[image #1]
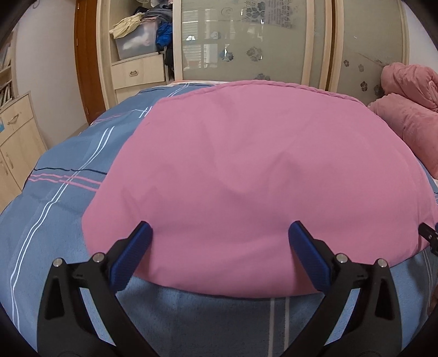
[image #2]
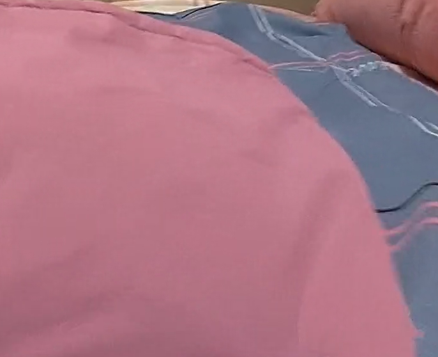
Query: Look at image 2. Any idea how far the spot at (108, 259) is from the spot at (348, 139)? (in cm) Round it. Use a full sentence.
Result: The estimated distance from the spot at (348, 139) to the spot at (108, 259) is 28 centimeters.
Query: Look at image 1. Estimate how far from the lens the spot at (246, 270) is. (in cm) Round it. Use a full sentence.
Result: Along the camera's viewing axis, the spot at (246, 270) is 9 centimeters out.
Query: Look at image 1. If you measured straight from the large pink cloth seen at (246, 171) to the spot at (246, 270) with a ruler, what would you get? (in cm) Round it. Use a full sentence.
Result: As the crow flies, the large pink cloth seen at (246, 171) to the spot at (246, 270) is 7 centimeters.
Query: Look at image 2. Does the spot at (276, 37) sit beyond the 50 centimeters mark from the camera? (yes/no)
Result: Yes.
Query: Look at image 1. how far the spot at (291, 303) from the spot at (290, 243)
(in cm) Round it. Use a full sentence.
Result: The real-world distance between the spot at (291, 303) and the spot at (290, 243) is approximately 5 centimeters.
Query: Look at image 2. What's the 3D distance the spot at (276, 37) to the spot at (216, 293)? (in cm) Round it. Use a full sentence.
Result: The estimated distance from the spot at (216, 293) to the spot at (276, 37) is 60 centimeters.
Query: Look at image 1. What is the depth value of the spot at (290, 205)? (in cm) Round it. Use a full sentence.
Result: From where the picture was taken, the spot at (290, 205) is about 11 centimeters away.
